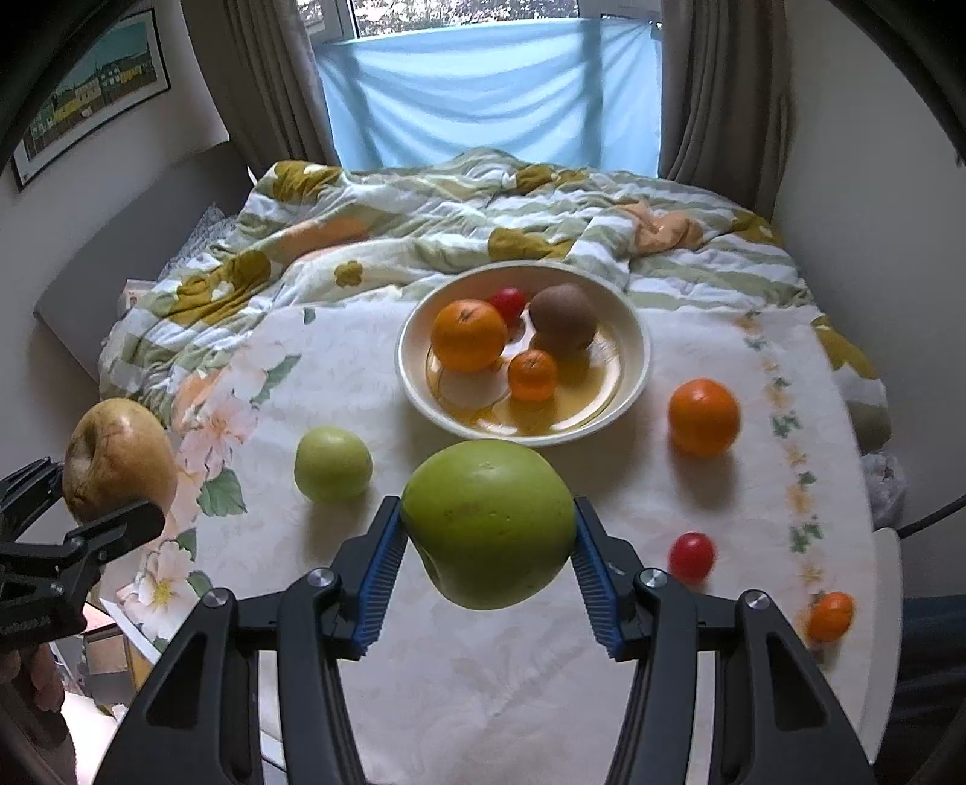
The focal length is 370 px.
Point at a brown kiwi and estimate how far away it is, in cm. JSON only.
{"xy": [565, 326], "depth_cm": 27.6}
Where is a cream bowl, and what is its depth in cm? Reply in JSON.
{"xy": [646, 362], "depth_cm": 25.2}
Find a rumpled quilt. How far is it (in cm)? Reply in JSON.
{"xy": [423, 211], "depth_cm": 82.6}
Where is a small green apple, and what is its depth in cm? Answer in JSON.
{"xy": [332, 462], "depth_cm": 22.1}
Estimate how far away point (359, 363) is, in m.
0.330
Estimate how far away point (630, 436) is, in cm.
25.7
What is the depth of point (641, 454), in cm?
24.7
